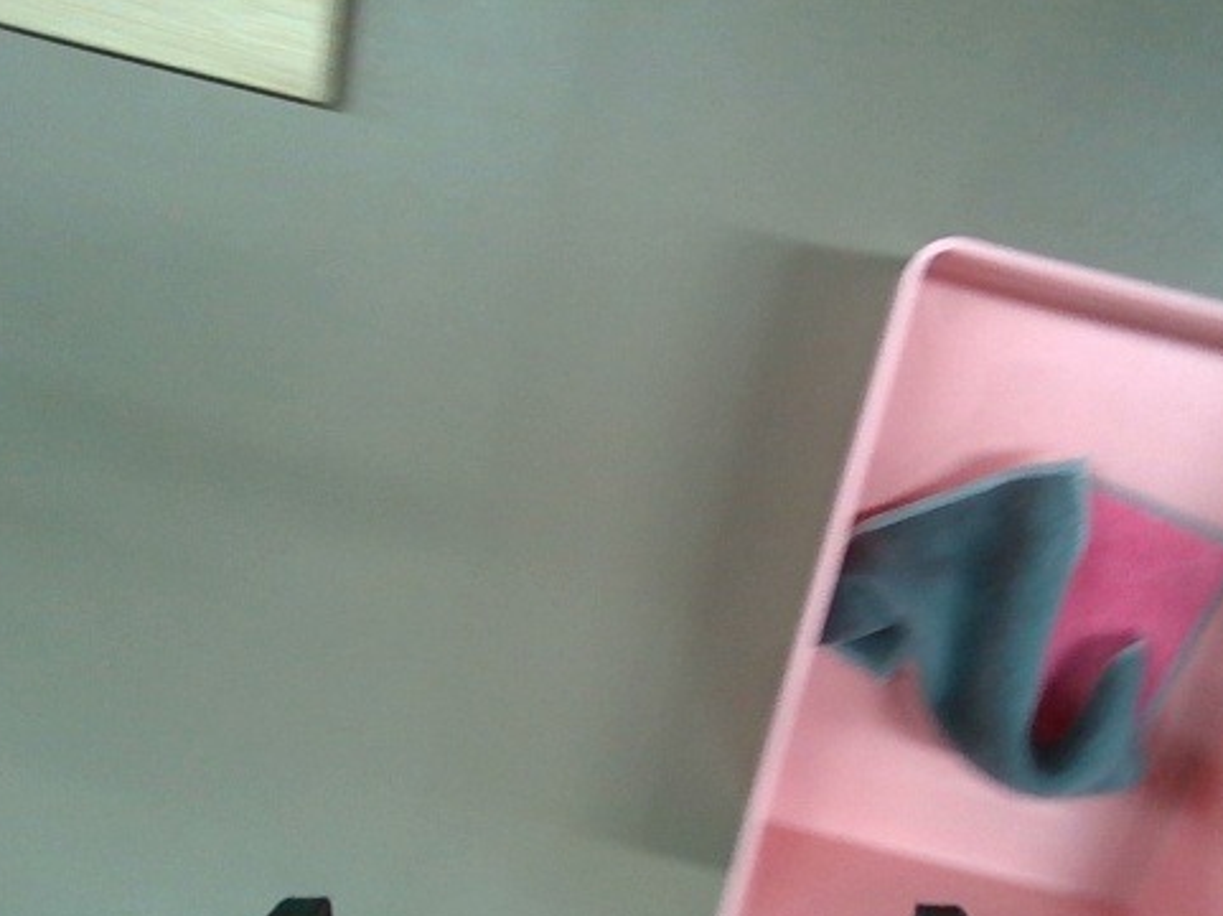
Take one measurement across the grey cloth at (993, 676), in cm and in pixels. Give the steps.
Actual size: about 14.8 cm
Endpoints: (935, 498), (1030, 791)
Size in pixels = sqrt((1030 - 935)^2 + (791 - 498)^2) = 308 px
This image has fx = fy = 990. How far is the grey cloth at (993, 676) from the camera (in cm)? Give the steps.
Distance = focal length * actual size / size in pixels = 990 * 14.8 / 308 = 47.6 cm
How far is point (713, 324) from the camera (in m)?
0.457
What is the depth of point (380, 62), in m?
0.432
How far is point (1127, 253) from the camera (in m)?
0.433
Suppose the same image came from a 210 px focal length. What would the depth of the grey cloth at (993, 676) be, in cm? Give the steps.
Distance = focal length * actual size / size in pixels = 210 * 14.8 / 308 = 10.1 cm
